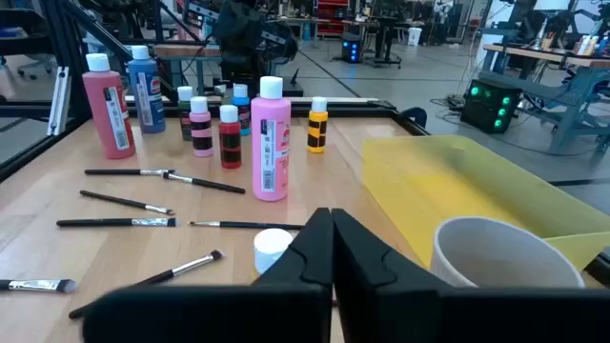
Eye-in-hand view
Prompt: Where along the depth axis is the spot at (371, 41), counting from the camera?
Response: ~560cm

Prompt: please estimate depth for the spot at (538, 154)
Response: ~282cm

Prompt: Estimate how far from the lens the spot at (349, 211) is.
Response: ~42cm

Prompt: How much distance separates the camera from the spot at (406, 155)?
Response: ~50cm

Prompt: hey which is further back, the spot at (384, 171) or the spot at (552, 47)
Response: the spot at (552, 47)

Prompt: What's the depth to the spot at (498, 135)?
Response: ~319cm

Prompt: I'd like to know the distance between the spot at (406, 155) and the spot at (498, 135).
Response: ~328cm

